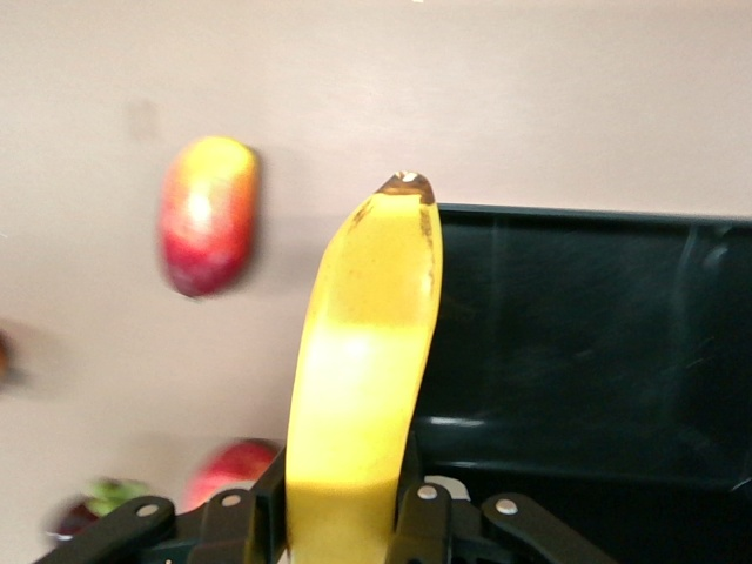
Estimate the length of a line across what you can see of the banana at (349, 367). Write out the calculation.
Actual size ~ 3.4 cm
Opposite edges: (298, 357), (421, 381)
Apparent size = sqrt((421 - 298)**2 + (381 - 357)**2) = 125 px
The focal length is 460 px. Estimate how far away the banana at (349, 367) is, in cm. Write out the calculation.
Depth = focal length * actual size / apparent size = 460 * 3.4 / 125 = 12.5 cm
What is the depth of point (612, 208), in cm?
34.1
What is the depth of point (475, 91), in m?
0.330
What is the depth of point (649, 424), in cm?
37.9
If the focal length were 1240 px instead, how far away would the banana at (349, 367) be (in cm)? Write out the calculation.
Depth = focal length * actual size / apparent size = 1240 * 3.4 / 125 = 33.7 cm
